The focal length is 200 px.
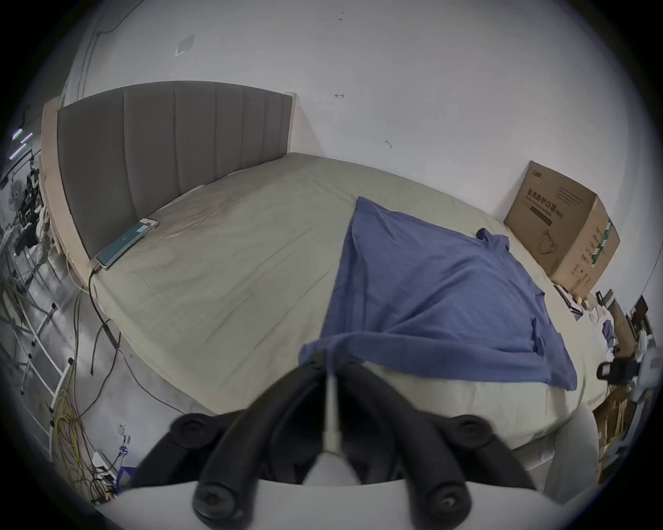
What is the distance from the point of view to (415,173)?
1.004 meters

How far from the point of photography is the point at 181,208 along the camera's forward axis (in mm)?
385

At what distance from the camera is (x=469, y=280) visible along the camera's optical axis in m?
0.349

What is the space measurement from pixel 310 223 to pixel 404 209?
348 mm

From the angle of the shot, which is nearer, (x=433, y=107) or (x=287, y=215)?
(x=287, y=215)

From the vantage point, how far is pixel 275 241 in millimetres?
343

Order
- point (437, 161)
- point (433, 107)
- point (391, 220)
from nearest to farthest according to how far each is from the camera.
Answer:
point (391, 220)
point (433, 107)
point (437, 161)

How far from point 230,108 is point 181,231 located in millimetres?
498

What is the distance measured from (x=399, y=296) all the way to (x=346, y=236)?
0.169m

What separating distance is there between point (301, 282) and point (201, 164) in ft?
1.757

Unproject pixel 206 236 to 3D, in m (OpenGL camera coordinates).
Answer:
(-0.236, 0.055, -0.320)

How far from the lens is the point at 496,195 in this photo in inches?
36.16

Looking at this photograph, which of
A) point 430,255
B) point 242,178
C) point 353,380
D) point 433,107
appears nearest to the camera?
point 353,380

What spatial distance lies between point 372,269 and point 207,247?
11.37 inches

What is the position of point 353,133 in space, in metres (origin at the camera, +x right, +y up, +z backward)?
(0.120, 0.757, -0.948)

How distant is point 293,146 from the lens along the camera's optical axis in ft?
3.468

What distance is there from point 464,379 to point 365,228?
34.5 cm

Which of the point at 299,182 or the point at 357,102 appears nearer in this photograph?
the point at 299,182

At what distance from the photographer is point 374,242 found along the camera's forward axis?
38.6cm

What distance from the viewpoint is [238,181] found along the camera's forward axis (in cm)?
55.8

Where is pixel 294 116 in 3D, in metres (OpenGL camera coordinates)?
(-0.224, 0.890, -0.937)

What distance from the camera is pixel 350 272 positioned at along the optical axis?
31.3 centimetres

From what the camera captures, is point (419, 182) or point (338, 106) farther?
point (419, 182)
